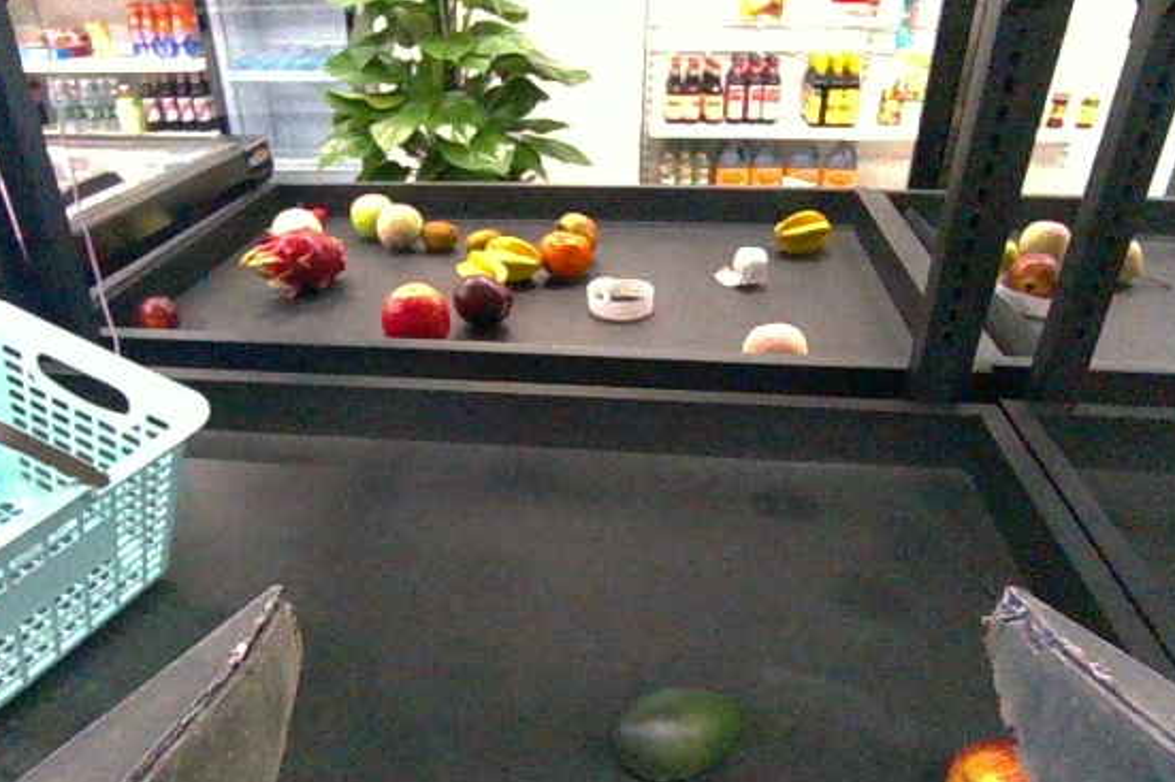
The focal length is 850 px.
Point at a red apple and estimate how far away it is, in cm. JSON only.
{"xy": [416, 310], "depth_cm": 114.1}
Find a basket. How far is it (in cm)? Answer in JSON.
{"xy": [43, 557], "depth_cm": 59.7}
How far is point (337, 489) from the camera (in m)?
0.889
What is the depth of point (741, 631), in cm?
70.1
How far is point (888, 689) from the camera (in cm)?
64.3
